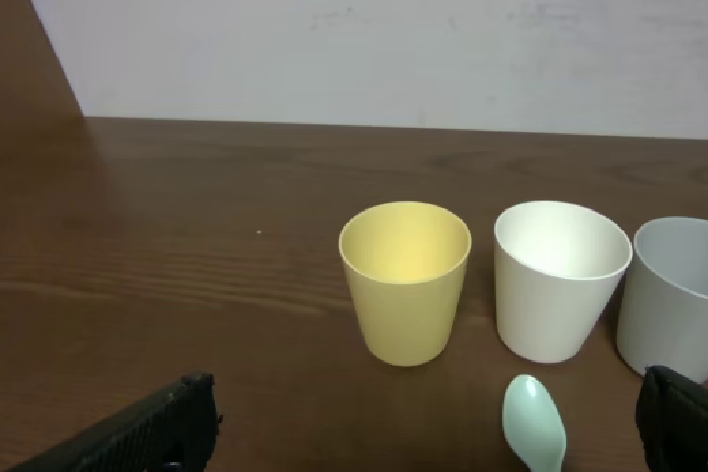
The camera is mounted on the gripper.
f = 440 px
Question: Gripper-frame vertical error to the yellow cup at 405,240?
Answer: Down by 59 mm

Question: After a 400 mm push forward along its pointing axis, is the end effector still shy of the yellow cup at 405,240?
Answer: No

